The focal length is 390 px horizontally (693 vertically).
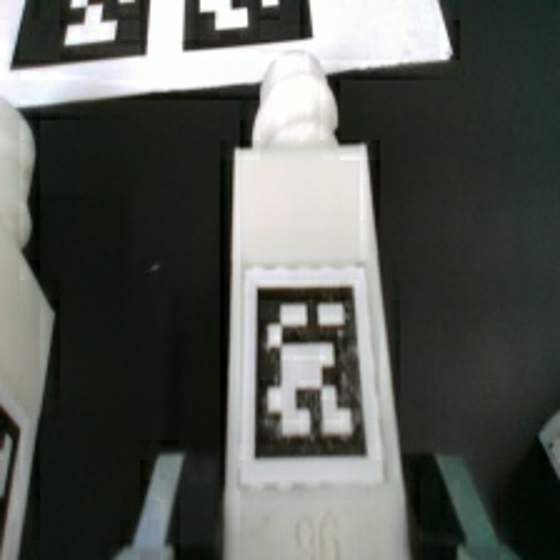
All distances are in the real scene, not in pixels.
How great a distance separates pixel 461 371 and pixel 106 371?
9.6 cm

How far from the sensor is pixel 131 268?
0.381ft

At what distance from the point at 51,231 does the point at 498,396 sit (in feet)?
0.429

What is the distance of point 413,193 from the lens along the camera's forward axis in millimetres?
126

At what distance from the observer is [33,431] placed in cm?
9.8

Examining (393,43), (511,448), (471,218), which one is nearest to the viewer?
(511,448)

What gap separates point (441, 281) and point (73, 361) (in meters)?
0.104

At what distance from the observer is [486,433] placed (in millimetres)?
103

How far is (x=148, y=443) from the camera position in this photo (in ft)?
0.330

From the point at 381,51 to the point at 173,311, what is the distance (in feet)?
0.299

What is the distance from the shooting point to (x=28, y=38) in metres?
0.145

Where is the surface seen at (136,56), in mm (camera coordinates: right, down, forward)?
(-53, -44, 143)

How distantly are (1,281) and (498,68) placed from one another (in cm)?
15.7

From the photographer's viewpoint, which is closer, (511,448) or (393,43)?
(511,448)

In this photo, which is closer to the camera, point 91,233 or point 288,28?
point 91,233

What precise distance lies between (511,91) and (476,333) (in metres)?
0.061

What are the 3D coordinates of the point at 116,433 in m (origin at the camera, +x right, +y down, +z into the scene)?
(-0.043, 0.023, 0.101)

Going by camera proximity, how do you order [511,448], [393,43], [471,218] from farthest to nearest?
[393,43]
[471,218]
[511,448]

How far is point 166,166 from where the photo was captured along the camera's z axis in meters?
0.128

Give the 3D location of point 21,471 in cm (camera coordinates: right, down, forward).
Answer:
(-6.2, 2.6, 9.3)

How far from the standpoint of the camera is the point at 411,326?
0.112 metres

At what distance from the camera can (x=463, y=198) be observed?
12.6cm
